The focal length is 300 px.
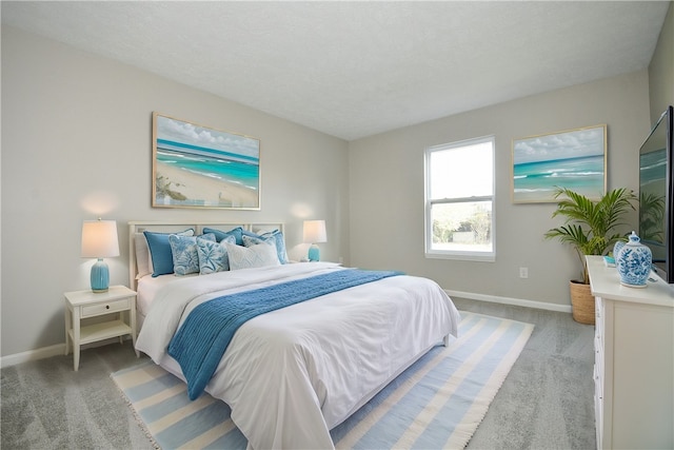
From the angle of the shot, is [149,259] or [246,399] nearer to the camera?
[246,399]

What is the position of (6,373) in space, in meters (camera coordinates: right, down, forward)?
(-2.32, 1.04, 2.09)

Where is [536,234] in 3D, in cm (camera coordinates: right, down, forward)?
(238, 11, 355)

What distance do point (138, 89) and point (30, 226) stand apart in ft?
4.93

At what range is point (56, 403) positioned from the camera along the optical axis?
1.77 m

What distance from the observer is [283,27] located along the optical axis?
2285 millimetres

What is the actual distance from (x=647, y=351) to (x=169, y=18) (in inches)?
130

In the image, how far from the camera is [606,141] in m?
3.11

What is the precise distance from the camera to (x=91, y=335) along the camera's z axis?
227cm

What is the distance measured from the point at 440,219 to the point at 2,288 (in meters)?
4.60

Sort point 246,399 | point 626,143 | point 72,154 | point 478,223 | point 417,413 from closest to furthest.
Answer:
point 246,399 → point 417,413 → point 72,154 → point 626,143 → point 478,223

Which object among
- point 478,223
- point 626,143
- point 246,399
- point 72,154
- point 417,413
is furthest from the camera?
point 478,223

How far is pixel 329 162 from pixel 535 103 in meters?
2.90

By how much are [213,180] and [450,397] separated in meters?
3.08

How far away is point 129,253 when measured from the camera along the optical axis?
279 cm

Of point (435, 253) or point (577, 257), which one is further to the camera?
point (435, 253)

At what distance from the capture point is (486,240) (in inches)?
157

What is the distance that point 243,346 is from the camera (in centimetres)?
146

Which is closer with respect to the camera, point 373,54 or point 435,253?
point 373,54

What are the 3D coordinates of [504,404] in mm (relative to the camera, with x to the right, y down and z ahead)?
(994, 1059, 1762)

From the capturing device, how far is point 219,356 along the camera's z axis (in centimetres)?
152

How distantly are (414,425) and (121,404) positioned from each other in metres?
1.70

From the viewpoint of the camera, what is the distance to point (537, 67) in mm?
2891
